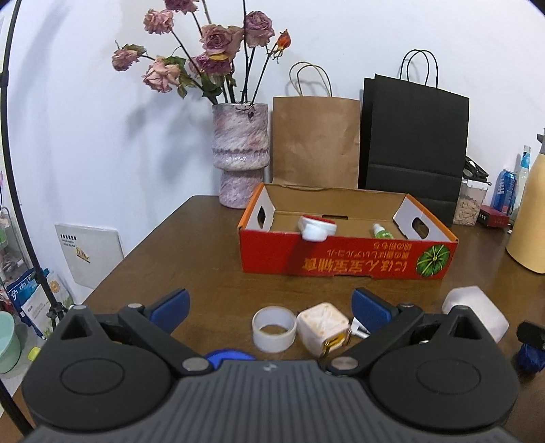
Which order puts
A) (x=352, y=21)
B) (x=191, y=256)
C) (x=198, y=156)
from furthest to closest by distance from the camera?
(x=198, y=156)
(x=352, y=21)
(x=191, y=256)

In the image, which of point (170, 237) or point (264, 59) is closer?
point (170, 237)

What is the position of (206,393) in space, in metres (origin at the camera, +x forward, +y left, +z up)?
(0.048, 0.015, -0.038)

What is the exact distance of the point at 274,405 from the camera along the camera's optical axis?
4.5cm

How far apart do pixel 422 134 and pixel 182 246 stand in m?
0.539

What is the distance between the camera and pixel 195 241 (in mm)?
439

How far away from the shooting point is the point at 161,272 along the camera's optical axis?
35.3 centimetres

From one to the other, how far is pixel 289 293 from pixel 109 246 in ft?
2.663

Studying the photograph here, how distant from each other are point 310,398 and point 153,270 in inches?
14.26

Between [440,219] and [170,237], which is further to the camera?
[440,219]

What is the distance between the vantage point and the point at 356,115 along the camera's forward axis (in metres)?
0.510

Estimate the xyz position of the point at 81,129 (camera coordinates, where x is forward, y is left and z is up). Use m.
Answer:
(0.647, 0.654, 0.337)

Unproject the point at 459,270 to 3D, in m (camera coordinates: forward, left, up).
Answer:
(0.355, -0.333, -0.077)

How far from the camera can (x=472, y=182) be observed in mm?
469

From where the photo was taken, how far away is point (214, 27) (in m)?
0.331

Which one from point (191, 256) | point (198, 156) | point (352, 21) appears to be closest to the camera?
point (191, 256)

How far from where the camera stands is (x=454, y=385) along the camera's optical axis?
0.133 feet

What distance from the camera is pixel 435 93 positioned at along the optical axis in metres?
0.416

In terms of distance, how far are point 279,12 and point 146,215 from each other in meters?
0.715

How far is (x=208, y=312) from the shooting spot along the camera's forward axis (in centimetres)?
28.5

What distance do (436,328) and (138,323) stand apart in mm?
112

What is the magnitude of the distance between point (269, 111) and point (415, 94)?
0.347 m

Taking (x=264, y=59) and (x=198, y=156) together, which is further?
(x=198, y=156)
